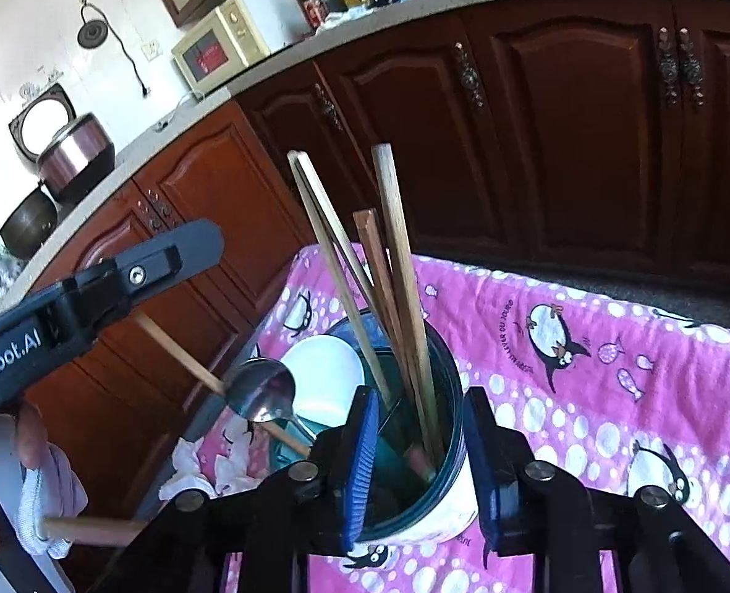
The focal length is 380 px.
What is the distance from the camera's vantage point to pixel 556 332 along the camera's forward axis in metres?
0.254

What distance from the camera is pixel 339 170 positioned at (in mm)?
1104

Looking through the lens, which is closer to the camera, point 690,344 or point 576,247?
point 690,344

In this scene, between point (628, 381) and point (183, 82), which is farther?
point (183, 82)

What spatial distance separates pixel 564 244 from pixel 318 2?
1050mm

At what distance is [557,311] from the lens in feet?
0.842

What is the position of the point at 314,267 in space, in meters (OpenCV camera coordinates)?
(-0.061, -0.035, 0.458)

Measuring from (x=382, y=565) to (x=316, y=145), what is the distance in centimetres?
106.4

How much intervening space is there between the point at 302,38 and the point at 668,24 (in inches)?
47.43

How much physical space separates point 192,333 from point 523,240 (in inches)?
40.11

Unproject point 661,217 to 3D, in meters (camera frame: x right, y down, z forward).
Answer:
(0.634, -0.178, 0.630)

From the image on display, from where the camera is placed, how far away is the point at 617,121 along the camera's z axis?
21.68 inches

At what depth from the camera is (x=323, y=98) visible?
2.978 ft

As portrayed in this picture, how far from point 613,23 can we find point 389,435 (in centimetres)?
70.0

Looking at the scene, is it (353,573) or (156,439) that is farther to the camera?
(156,439)

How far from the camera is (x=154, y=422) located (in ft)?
3.437

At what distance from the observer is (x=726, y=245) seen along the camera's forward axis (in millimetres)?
549

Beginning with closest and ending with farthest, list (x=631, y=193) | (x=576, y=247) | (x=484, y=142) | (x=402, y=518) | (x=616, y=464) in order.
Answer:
(x=402, y=518)
(x=616, y=464)
(x=631, y=193)
(x=484, y=142)
(x=576, y=247)

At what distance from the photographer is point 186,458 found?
0.370 m

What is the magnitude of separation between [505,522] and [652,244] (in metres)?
0.910

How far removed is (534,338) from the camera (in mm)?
266

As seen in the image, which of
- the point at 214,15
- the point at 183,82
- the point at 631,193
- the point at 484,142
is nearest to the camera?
the point at 631,193

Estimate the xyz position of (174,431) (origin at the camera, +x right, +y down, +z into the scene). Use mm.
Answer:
(-647, 440, 1105)
